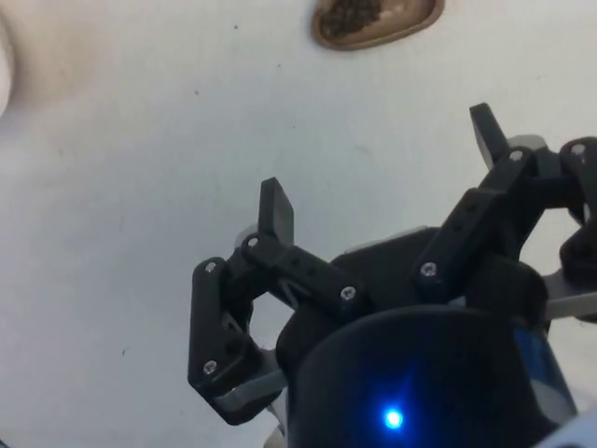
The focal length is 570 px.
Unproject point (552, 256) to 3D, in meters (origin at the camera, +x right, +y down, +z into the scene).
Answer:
(0.254, 0.022, 0.575)

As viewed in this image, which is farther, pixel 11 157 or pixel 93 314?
pixel 93 314

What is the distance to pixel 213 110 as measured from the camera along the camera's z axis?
1.516 feet

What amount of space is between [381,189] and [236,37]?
0.605ft

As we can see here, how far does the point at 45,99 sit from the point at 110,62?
2.52 inches

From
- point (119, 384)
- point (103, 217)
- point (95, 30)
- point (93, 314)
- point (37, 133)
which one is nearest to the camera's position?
point (95, 30)

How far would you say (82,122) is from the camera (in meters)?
0.464

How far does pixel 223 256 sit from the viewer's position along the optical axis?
55.8 cm

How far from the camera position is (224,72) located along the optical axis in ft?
1.454

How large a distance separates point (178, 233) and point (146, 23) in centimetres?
19.5

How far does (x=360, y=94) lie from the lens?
45.9 cm

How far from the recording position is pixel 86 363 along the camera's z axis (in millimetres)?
648

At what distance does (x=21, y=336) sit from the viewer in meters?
0.616

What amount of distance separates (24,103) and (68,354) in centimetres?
30.3

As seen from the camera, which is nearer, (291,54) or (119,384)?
(291,54)

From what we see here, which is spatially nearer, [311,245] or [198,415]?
[311,245]

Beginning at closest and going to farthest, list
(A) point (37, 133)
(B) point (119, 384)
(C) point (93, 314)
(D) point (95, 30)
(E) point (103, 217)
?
(D) point (95, 30) < (A) point (37, 133) < (E) point (103, 217) < (C) point (93, 314) < (B) point (119, 384)

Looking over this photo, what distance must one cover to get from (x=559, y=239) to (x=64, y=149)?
0.465m

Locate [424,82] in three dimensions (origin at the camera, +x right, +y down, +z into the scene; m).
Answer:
(0.100, -0.121, 0.455)

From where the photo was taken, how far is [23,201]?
0.509 meters

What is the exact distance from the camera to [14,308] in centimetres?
58.9

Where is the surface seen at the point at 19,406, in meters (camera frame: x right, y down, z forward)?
(-0.340, 0.209, 0.693)

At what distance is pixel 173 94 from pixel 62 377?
1.273 feet
